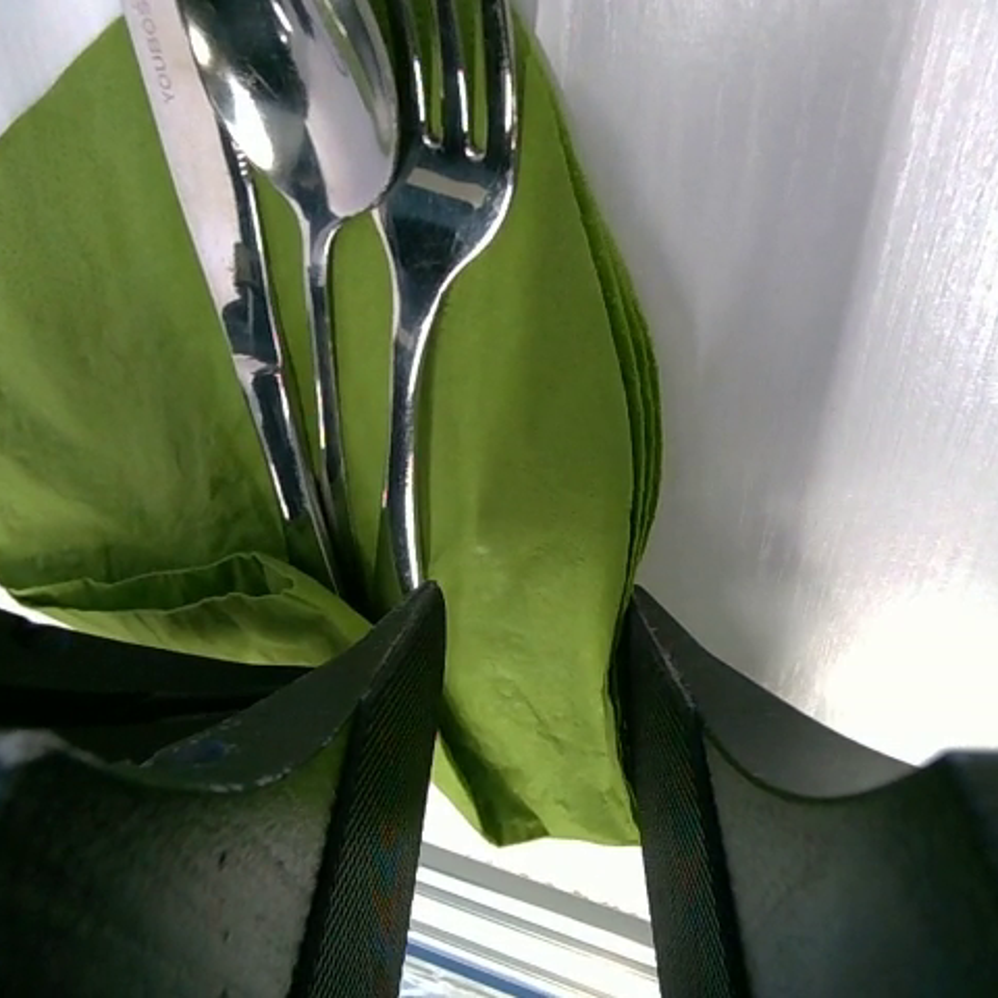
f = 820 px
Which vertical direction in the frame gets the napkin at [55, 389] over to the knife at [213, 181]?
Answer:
up
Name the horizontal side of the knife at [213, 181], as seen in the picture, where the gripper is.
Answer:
right
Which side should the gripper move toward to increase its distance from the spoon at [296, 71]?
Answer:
right
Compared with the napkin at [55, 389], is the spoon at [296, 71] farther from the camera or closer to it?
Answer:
closer
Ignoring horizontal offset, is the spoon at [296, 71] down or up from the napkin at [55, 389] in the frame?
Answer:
up
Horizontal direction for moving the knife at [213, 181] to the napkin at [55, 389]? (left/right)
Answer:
left
